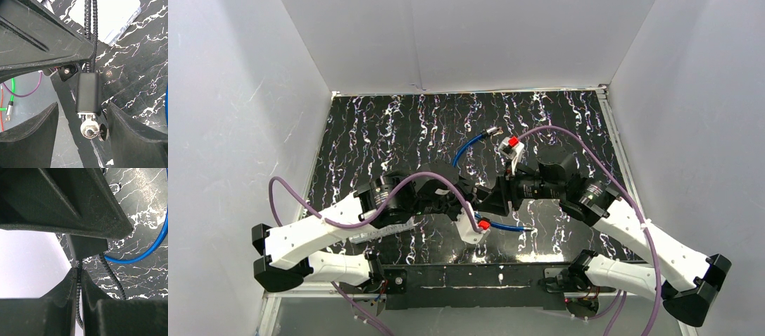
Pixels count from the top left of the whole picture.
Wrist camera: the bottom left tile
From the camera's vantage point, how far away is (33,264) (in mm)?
718

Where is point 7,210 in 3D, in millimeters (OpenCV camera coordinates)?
(-42, -23, 82)

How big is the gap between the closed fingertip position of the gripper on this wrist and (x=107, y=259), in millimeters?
397

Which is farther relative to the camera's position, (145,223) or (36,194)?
(145,223)

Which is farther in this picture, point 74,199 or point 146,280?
point 146,280

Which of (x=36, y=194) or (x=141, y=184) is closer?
(x=36, y=194)

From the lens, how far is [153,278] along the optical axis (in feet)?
1.396

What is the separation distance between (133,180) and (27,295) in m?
0.603

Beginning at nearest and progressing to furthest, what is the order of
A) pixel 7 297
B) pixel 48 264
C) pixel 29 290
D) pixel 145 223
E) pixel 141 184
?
pixel 141 184
pixel 145 223
pixel 7 297
pixel 29 290
pixel 48 264

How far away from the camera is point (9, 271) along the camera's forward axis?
660 mm

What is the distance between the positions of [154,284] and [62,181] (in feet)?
1.403

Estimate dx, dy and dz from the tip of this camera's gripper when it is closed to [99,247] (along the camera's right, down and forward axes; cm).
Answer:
(1.8, -2.3, -1.9)

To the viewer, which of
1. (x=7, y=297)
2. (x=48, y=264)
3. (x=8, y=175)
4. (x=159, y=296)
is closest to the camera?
(x=8, y=175)

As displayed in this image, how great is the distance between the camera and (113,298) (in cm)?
60.4

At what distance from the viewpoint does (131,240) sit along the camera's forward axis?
0.435 metres

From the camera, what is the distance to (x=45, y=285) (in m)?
0.718

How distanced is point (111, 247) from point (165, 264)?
6.87 inches

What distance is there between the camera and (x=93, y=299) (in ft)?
0.244

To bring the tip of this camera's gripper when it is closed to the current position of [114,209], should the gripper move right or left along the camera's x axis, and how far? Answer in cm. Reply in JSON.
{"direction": "right", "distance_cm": 2.4}

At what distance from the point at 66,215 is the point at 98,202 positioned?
0.020 m

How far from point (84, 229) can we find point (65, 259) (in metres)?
0.719

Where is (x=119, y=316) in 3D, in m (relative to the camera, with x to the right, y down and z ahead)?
(0.007, 0.013, 0.031)

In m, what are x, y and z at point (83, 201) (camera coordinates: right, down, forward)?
(0.000, -0.029, 0.087)

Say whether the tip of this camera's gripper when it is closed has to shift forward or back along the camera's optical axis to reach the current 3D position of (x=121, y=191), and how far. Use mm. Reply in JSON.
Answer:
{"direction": "forward", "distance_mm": 251}

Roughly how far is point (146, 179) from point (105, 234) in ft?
1.038

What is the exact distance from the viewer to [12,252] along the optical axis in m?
0.689

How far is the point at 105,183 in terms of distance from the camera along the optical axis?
0.275ft
